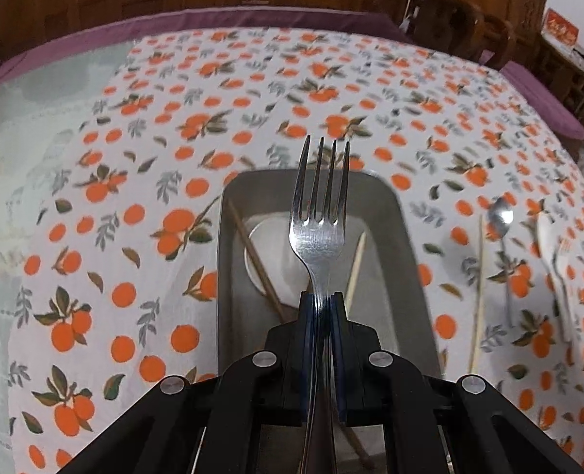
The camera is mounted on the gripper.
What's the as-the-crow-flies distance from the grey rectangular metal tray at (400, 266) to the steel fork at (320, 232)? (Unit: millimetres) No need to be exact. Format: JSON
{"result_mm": 88}
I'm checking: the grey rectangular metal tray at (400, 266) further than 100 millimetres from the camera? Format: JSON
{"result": true}
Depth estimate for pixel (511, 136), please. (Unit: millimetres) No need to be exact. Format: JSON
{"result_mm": 376}
